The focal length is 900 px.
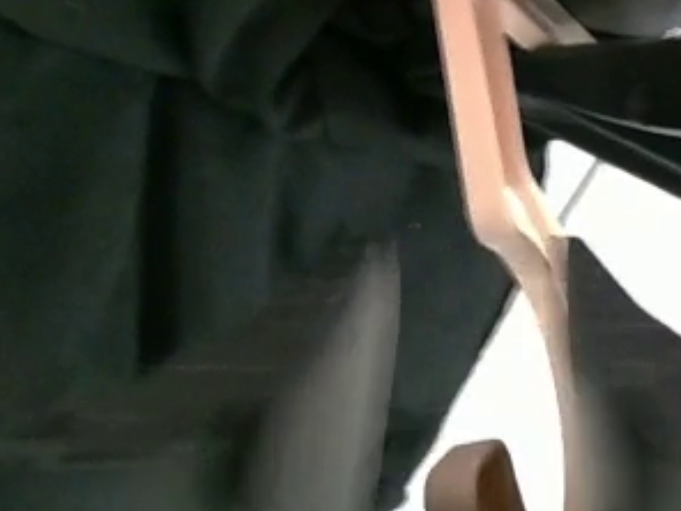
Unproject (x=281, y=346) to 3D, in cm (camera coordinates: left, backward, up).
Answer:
(0.6, -10.0, -0.9)

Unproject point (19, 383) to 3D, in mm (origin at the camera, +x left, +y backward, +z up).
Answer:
(69, -215, -27)

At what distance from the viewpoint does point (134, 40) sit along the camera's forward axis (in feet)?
0.640

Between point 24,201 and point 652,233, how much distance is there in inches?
14.36

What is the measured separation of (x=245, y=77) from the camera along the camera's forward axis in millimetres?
210

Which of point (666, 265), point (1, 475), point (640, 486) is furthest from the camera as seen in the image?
point (666, 265)

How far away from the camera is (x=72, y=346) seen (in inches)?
8.49

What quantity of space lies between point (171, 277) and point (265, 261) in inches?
1.02

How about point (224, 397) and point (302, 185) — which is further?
point (302, 185)

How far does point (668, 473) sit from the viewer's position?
0.199 feet

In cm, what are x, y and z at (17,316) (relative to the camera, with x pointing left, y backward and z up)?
(6.8, -21.0, -1.2)

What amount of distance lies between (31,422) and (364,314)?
0.109m

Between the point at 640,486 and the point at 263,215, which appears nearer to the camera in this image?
the point at 640,486

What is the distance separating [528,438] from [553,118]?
1.042 feet

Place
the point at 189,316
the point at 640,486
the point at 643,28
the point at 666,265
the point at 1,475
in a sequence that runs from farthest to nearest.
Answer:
the point at 666,265
the point at 189,316
the point at 643,28
the point at 640,486
the point at 1,475

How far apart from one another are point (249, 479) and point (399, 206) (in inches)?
7.95

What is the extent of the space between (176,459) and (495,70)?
110mm

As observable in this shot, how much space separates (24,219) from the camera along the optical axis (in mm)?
205

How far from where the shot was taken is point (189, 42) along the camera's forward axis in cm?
19.9

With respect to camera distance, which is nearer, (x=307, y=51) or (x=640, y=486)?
(x=640, y=486)

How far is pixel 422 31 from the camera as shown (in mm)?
229

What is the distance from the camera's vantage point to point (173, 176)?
0.727 feet

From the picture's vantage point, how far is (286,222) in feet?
0.814
